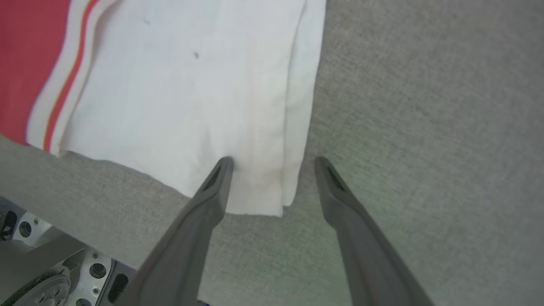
Q1. How far is the spot at pixel <460, 135> from where the picture was taken? Tell me briefly.
A1. 10.4cm, roughly.

Q2. How far away does the spot at pixel <215, 12> sit from the point where this was shot? Tell me briefly.
A2. Around 9.5cm.

Q3. What's the camera depth reading for the spot at pixel <112, 29>? Tell me briefly.
A3. Approximately 9.6cm.

Q4. Tell me the distance from the viewpoint to the spot at pixel <477, 258>. Tell me briefly.
A4. 11.2cm.

Q5. distance the spot at pixel <405, 94> and the spot at pixel <477, 258>
Tell me briefly.
A5. Looks like 10.4cm.

